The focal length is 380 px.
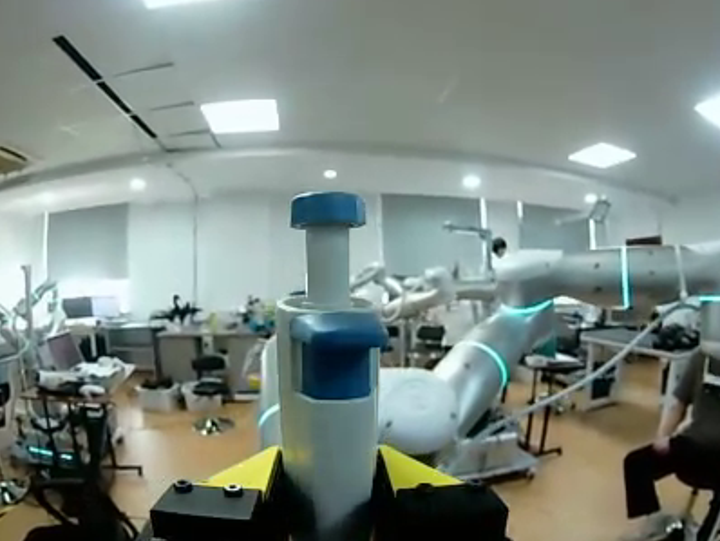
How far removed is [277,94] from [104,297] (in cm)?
402.6

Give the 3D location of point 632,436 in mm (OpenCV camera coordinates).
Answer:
(2295, 1283, 2366)

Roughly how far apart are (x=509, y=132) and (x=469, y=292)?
6.728 feet

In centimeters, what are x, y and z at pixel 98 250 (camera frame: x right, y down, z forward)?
(-383.1, -38.2, 473.4)

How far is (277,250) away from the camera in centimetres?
514.1

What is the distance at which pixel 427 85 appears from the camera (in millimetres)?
2530

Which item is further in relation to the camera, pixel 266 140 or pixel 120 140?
pixel 266 140

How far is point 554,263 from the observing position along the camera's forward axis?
0.608 metres

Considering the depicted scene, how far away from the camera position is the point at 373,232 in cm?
542.9

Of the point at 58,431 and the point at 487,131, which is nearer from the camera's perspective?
the point at 58,431

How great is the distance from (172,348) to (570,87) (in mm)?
4336

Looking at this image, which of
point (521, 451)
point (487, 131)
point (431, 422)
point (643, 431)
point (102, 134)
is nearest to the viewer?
point (431, 422)

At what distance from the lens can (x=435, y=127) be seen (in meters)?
3.327

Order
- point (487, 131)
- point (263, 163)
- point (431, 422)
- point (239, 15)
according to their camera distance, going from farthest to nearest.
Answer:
point (263, 163) > point (487, 131) > point (239, 15) > point (431, 422)

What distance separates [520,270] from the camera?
63.7 cm

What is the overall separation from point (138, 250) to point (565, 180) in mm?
5857

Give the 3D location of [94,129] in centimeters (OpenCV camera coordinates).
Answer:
(-221.9, -128.5, 256.6)

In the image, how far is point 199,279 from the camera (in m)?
4.952

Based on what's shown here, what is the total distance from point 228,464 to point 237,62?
265.9 cm

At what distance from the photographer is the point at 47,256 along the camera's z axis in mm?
4575

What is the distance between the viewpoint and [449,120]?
3.144 meters

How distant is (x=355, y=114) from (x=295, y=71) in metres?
0.875

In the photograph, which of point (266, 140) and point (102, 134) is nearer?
point (102, 134)
